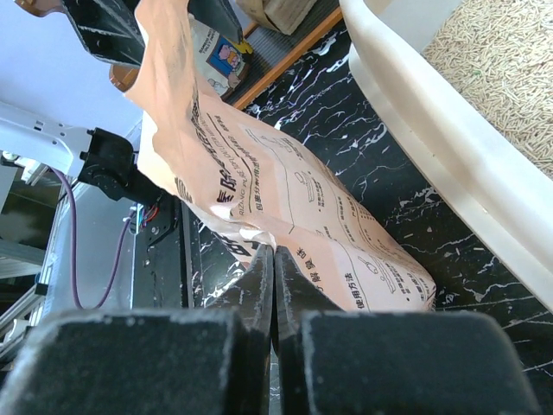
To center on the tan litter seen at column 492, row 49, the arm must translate right.
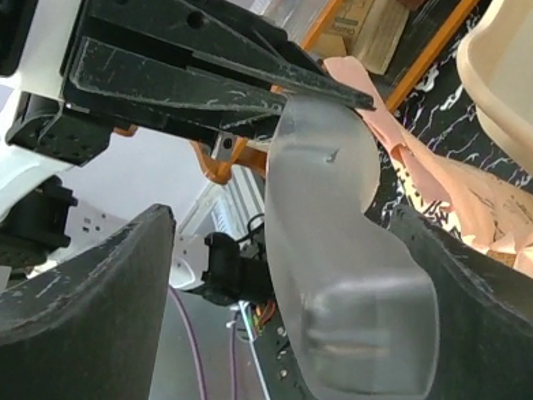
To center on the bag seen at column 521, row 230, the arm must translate right.
